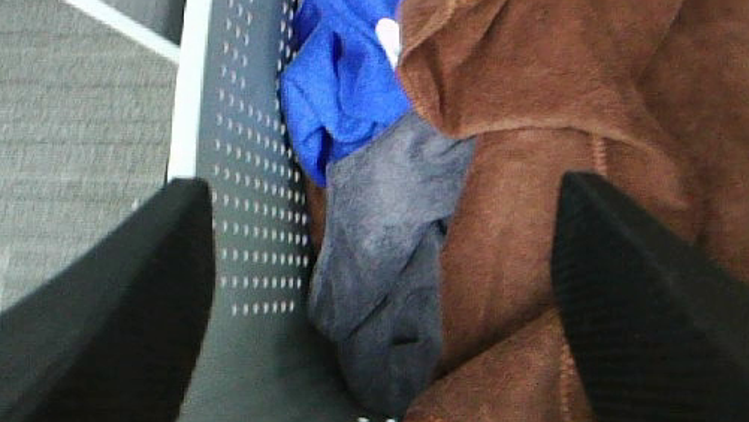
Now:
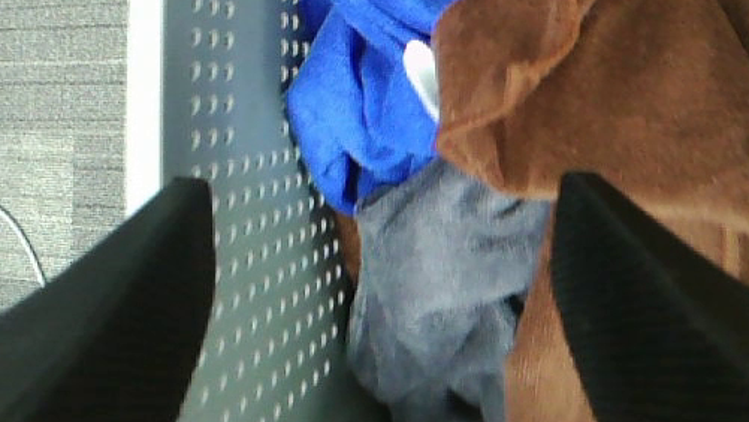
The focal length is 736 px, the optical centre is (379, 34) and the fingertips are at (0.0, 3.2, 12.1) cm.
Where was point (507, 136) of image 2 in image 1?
[446, 88]
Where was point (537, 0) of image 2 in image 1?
out of view
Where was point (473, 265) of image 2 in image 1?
[417, 193]
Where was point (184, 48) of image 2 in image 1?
[219, 29]
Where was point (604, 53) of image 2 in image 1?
[513, 33]
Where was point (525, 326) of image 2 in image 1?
[454, 224]
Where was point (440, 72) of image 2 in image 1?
[403, 20]
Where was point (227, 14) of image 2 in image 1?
[247, 20]
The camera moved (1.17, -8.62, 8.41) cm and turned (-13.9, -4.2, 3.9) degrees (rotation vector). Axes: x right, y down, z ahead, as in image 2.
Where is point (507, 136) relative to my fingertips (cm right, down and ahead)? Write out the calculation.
Same point in image 1: (446, 88)
Lens distortion: small
Corrected for the turn = (446, 88) rotated by (13.9, 4.2, -3.9) degrees = (500, -99)
Parallax in y = -99 - 136 = -235 px
Pixels from centre = -99 - 34 = -133 px
Depth = (focal length × move down - pixels from centre × move ahead) / parallax = (736 × (-8.62) - (-133) × 8.41) / (-235) = (-6344.32 - (-1118.53)) / (-235) = -5225.79 / (-235) = 22.2 cm
Right of the camera = (x - centre x) × depth / focal length = (507 - 379) × 22.2 / 736 = 3.9 cm
Down from the camera = (y - centre y) × depth / focal length = (136 - 34) × 22.2 / 736 = 3.1 cm
Offset = (right, down, depth) - fingertips = (3.9, 3.1, 22.2) - (0.0, 3.2, 12.1) = (3.9, -0.1, 10.1) cm
Is that point where the fingertips would close? no
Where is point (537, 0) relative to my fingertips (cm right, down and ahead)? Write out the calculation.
Same point in image 1: out of view, so can't triangulate
Depth ≈ 20.4 cm
Right of the camera = (x - centre x) × depth / focal length = (537 - 379) × 20.4 / 736 = 4.4 cm
Down from the camera = (y - centre y) × depth / focal length = (0 - 34) × 20.4 / 736 = -0.9 cm
Offset = (right, down, depth) - fingertips = (4.4, -0.9, 20.4) - (0.0, 3.2, 12.1) = (4.4, -4.1, 8.3) cm
Is that point where the fingertips would close? no
